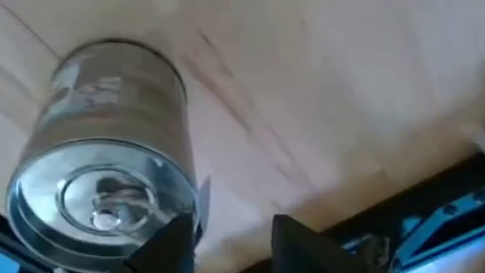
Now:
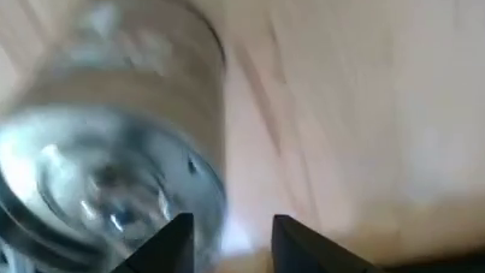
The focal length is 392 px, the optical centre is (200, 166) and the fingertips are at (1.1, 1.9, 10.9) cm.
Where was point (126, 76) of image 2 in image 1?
[91, 114]
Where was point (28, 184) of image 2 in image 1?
[51, 211]
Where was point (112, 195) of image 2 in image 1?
[113, 203]
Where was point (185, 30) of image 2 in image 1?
[131, 64]
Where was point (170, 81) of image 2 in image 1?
[127, 106]
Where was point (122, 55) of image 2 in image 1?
[85, 99]
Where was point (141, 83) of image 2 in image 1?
[105, 115]
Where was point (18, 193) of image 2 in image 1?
[45, 219]
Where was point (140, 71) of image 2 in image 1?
[99, 107]
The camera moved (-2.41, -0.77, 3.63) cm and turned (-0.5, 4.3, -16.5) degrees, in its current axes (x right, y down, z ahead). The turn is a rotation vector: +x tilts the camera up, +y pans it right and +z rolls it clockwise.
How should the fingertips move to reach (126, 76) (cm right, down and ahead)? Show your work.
In image 1: (91, 114)
Lens distortion: small
Corrected for the turn = (91, 114) rotated by (0.5, -4.3, 16.5) degrees = (79, 76)
Disparity in x = 79 − 126 = -47 px
Pixels from centre = 79 − 200 = -121 px
Depth = (focal length × move right − pixels from centre × move ahead) / disparity = (392 × (-2.41) − (-121) × 3.63) / (-47) = (-944.72 − (-439.23)) / (-47) = -505.49 / (-47) = 10.8 cm
Right of the camera = (x − centre x) × depth / focal length = (126 − 200) × 10.8 / 392 = -2.0 cm
Down from the camera = (y − centre y) × depth / focal length = (76 − 166) × 10.8 / 392 = -2.5 cm
Offset = (right, down, depth) − fingertips = (-2.0, -2.5, 10.8) − (1.1, 1.9, 10.9) = (-3.1, -4.4, -0.1) cm
Between the fingers? no
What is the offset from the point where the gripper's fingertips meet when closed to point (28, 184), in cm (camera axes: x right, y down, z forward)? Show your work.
In image 1: (51, 211)
Lens distortion: small
Corrected for the turn = (51, 211) rotated by (0.5, -4.3, 16.5) degrees = (10, 159)
Disparity in y = 159 − 184 = -25 px
Pixels from centre = 159 − 166 = -7 px
Depth = (focal length × move down − pixels from centre × move ahead) / disparity = (392 × (-0.77) − (-7) × 3.63) / (-25) = (-301.84 − (-25.41)) / (-25) = -276.43 / (-25) = 11.1 cm
Right of the camera = (x − centre x) × depth / focal length = (28 − 200) × 11.1 / 392 = -4.9 cm
Down from the camera = (y − centre y) × depth / focal length = (184 − 166) × 11.1 / 392 = 0.5 cm
Offset = (right, down, depth) − fingertips = (-4.9, 0.5, 11.1) − (1.1, 1.9, 10.9) = (-6.0, -1.4, 0.2) cm
Between the fingers? no
